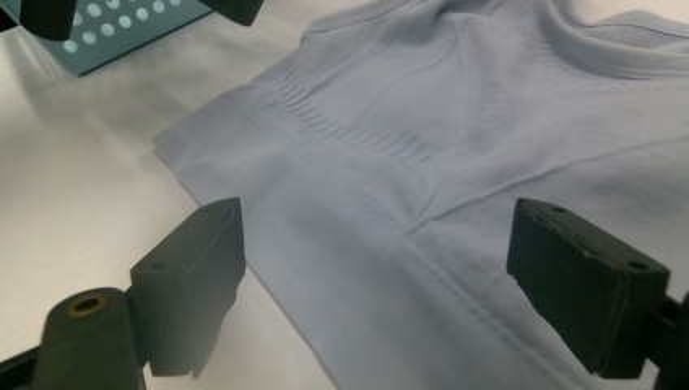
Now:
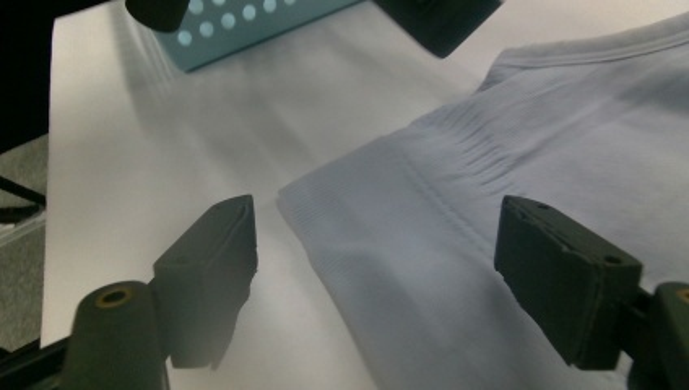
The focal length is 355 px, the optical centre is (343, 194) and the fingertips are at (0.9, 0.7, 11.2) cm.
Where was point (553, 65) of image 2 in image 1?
[338, 27]
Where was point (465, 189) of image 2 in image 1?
[277, 111]
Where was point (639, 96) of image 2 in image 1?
[390, 38]
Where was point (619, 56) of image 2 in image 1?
[376, 14]
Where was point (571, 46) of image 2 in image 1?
[347, 12]
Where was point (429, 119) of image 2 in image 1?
[263, 75]
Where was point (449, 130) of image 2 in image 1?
[273, 79]
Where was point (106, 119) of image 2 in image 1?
[8, 120]
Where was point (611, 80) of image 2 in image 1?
[374, 30]
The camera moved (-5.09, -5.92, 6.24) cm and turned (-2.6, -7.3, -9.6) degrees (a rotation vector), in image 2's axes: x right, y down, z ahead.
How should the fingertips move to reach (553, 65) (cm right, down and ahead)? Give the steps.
Same point in image 1: (338, 27)
Lens distortion: small
Without the rotation = (338, 27) rotated by (2.6, 7.3, 9.6) degrees = (414, 10)
Shift in x = 414 − 553 = -139 px
Pixels from centre = 414 − 343 = 71 px
Depth = (focal length × move right − pixels from centre × move ahead) / shift = (355 × (-5.09) − 71 × 6.24) / (-139) = (-1806.95 − 443.04) / (-139) = -2249.99 / (-139) = 16.2 cm
Right of the camera = (x − centre x) × depth / focal length = (553 − 343) × 16.2 / 355 = 9.6 cm
Down from the camera = (y − centre y) × depth / focal length = (65 − 194) × 16.2 / 355 = -5.9 cm
Offset = (right, down, depth) − fingertips = (9.6, -5.9, 16.2) − (0.9, 0.7, 11.2) = (8.7, -6.6, 5.0) cm
Between the fingers? no
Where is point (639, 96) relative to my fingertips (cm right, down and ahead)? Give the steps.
Same point in image 1: (390, 38)
Lens distortion: small
Without the rotation = (390, 38) rotated by (2.6, 7.3, 9.6) degrees = (467, 28)
Shift in x = 467 − 639 = -172 px
Pixels from centre = 467 − 343 = 124 px
Depth = (focal length × move right − pixels from centre × move ahead) / shift = (355 × (-5.09) − 124 × 6.24) / (-172) = (-1806.95 − 773.76) / (-172) = -2580.71 / (-172) = 15.0 cm
Right of the camera = (x − centre x) × depth / focal length = (639 − 343) × 15.0 / 355 = 12.5 cm
Down from the camera = (y − centre y) × depth / focal length = (96 − 194) × 15.0 / 355 = -4.1 cm
Offset = (right, down, depth) − fingertips = (12.5, -4.1, 15.0) − (0.9, 0.7, 11.2) = (11.6, -4.8, 3.8) cm
Between the fingers? no
